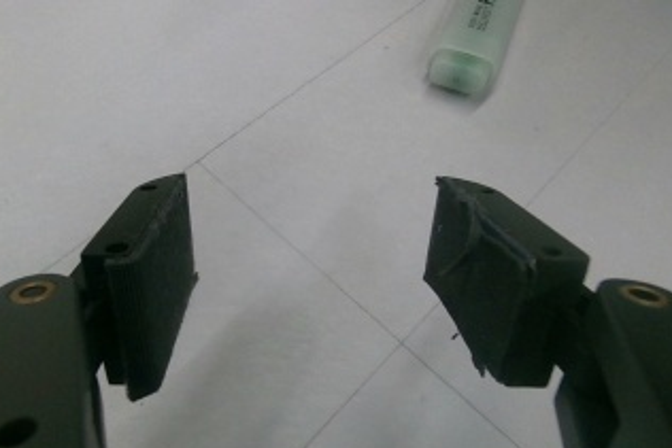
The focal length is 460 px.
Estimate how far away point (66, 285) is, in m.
0.074
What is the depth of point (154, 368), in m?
0.083
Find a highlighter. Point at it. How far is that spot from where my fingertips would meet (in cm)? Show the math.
Where the fingertips would meet: at (301, 234), depth ≈ 10.8 cm
Highlighter: at (477, 32), depth ≈ 17.1 cm
Forward = object depth - fingertip depth = 17.1 - 10.8 = 6.3 cm
Right of the fingertips ≈ 6.9 cm
Down from the fingertips ≈ -7.9 cm
Distance = √(forward² + right² + down²) = √(6.3² + 6.9² + (-7.9)²) = 12.2 cm
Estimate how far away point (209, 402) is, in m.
0.124
